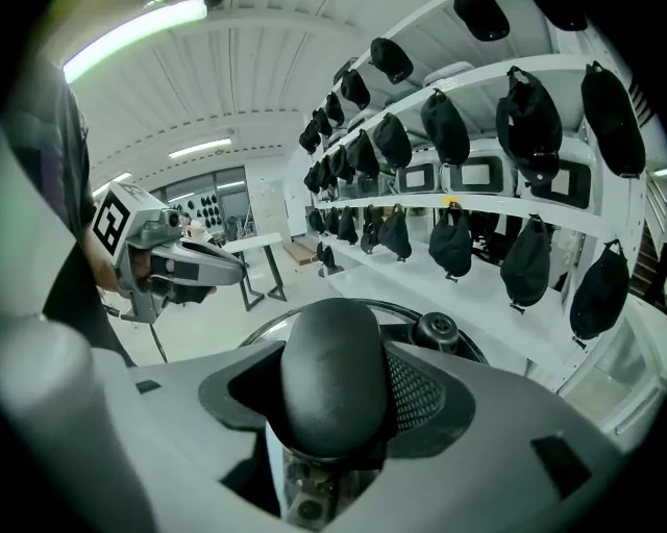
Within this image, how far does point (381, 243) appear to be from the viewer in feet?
2.39

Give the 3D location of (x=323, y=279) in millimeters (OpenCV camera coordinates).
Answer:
(-114, 199, 2262)

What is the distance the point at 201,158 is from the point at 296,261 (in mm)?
4034

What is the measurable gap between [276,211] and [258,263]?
171.2 cm

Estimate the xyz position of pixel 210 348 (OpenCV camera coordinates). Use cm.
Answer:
(-118.3, 80.6, 120.8)

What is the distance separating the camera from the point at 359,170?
2.475 feet

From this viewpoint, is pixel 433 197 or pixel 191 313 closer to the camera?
pixel 433 197

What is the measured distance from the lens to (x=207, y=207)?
12.175ft

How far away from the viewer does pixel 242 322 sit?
1530 mm

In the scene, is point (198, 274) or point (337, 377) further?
point (198, 274)

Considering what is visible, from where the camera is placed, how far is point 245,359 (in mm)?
70

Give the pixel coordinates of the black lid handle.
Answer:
(437, 332)

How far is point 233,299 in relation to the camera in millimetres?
1986

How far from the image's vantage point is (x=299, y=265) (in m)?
2.86

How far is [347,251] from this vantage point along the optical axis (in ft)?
4.04

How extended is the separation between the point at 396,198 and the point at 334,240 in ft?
3.02

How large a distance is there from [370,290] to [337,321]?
1472mm

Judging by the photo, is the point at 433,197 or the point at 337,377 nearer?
the point at 337,377
